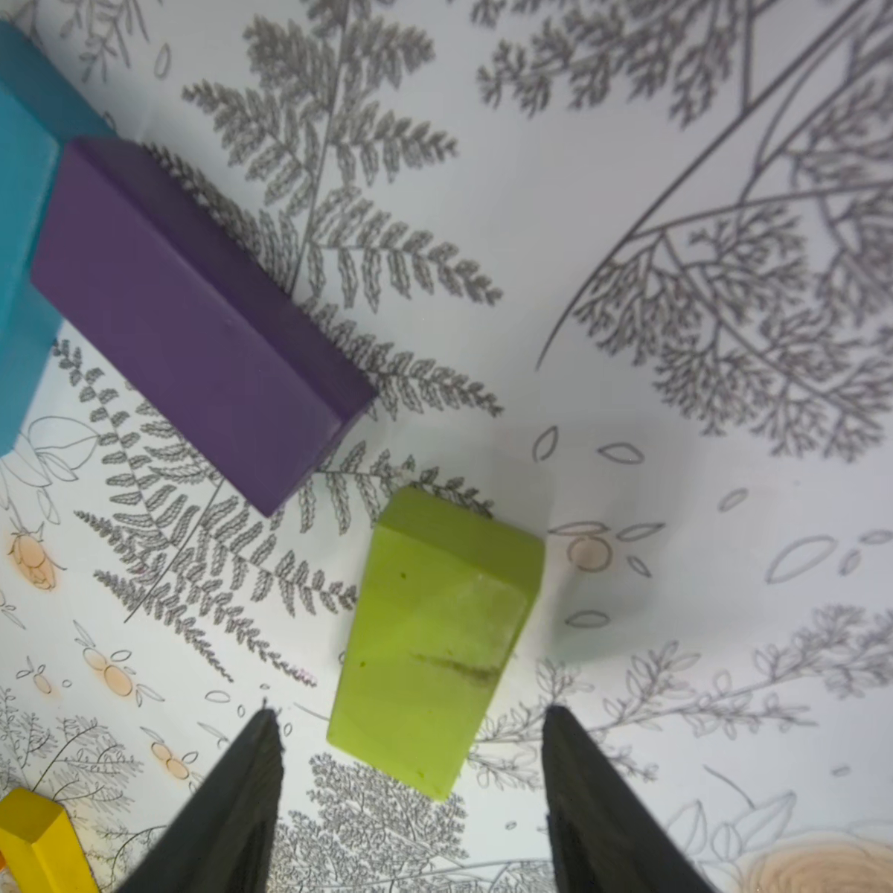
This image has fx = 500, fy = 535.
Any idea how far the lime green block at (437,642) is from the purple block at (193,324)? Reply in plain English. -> Estimated: 3 inches.
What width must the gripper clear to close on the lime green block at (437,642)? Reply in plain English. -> Best guess: 1 inch.
